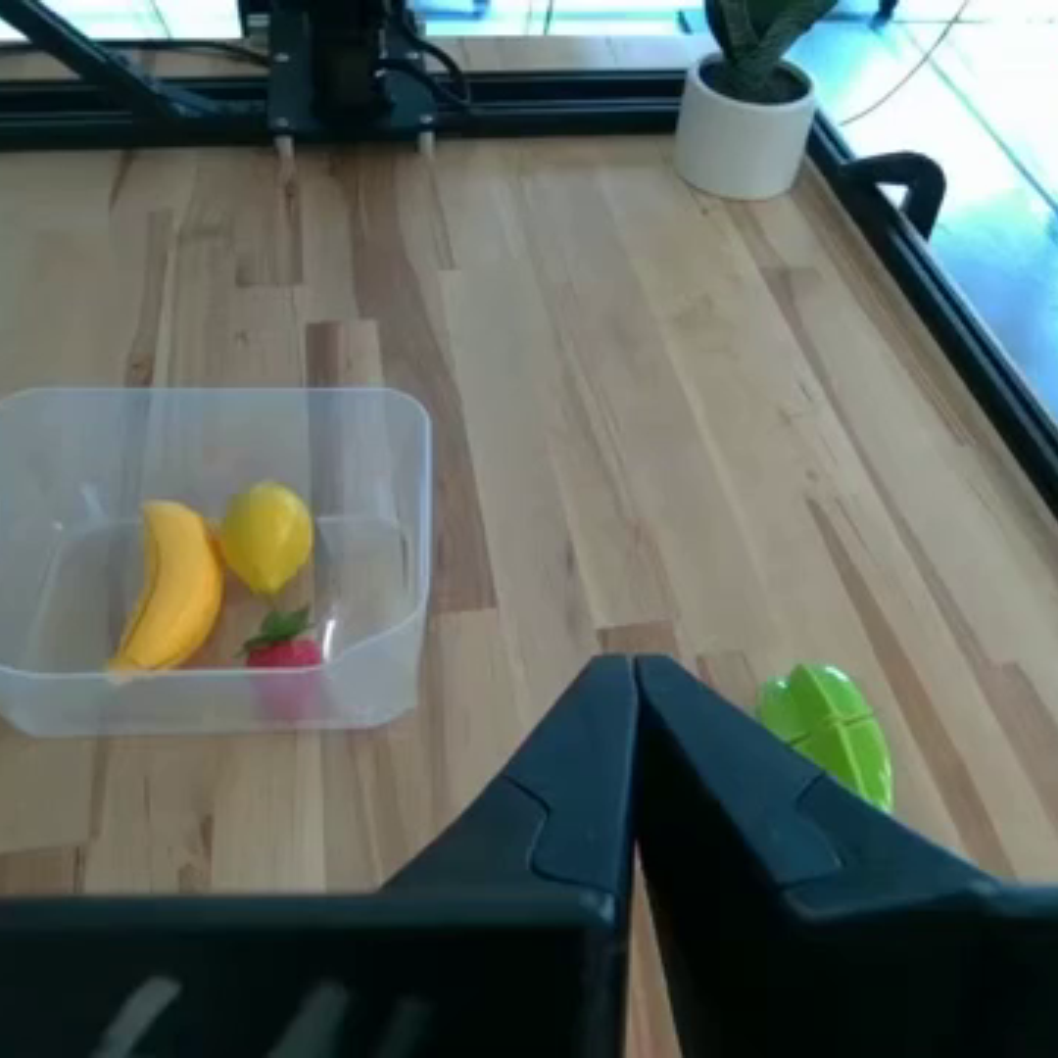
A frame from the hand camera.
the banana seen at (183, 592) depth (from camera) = 42.5cm
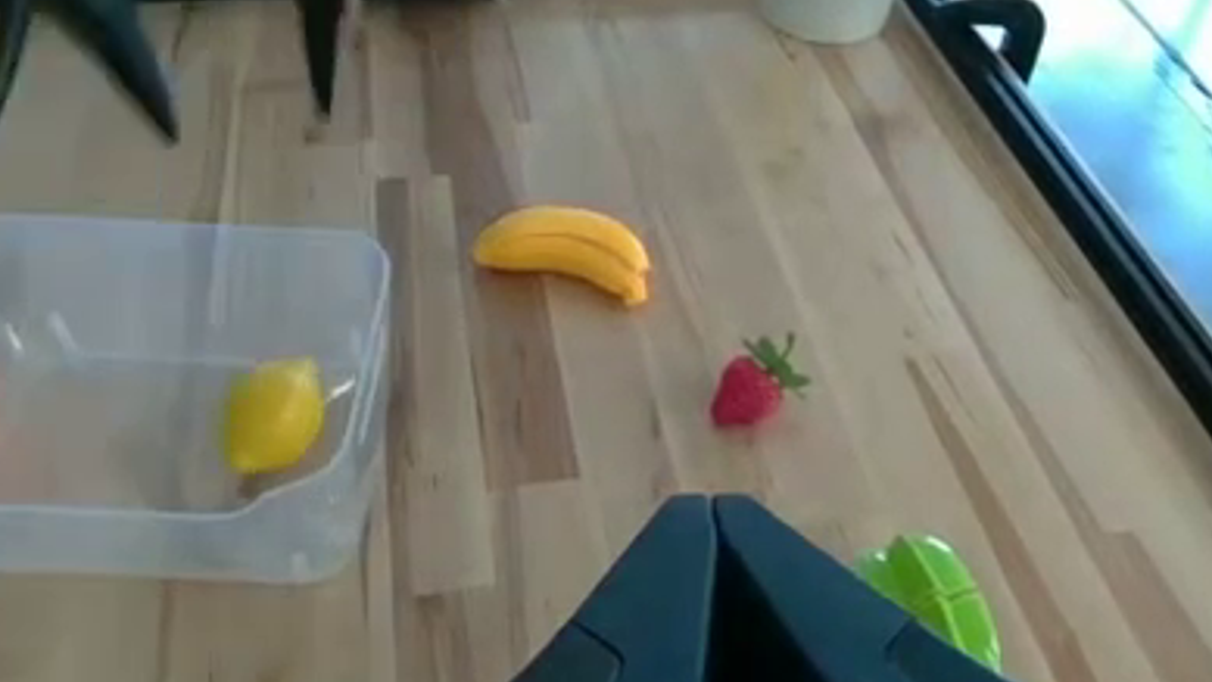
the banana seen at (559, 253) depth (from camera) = 53.8cm
